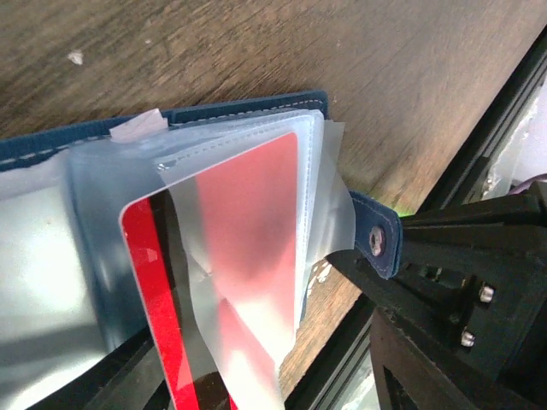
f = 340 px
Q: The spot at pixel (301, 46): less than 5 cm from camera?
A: no
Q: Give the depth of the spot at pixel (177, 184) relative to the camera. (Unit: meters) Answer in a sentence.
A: In this image, the depth of the spot at pixel (177, 184) is roughly 0.066 m.
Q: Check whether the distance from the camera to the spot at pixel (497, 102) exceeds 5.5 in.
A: yes
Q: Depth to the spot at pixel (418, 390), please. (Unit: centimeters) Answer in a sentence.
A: The range from the camera to the spot at pixel (418, 390) is 6.9 cm.
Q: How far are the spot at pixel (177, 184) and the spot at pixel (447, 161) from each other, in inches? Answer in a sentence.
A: The direct distance between the spot at pixel (177, 184) and the spot at pixel (447, 161) works out to 9.7 in.
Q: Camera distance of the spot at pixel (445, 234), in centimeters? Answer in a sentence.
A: The camera is separated from the spot at pixel (445, 234) by 11.8 cm.
